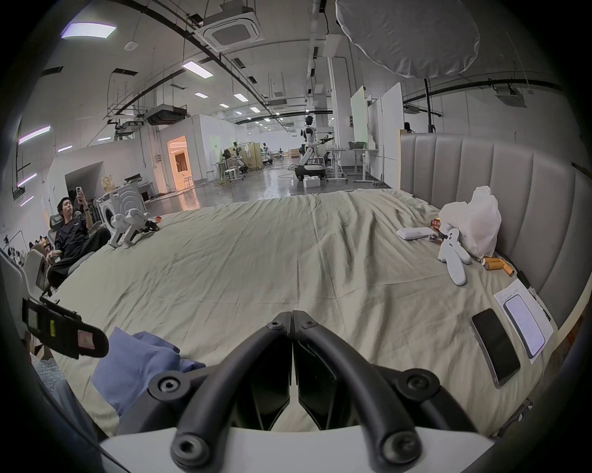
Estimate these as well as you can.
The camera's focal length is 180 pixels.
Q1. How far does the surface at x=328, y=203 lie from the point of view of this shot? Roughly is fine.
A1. 80 centimeters or so.

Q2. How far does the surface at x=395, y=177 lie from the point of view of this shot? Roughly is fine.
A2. 248 centimeters or so.

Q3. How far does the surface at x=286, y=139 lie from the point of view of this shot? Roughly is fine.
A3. 606 centimeters or so.

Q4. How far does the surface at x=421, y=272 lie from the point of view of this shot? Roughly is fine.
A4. 34 centimeters or so.

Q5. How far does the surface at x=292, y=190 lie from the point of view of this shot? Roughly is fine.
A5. 343 centimeters or so.

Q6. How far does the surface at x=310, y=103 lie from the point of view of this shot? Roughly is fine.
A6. 564 centimeters or so.

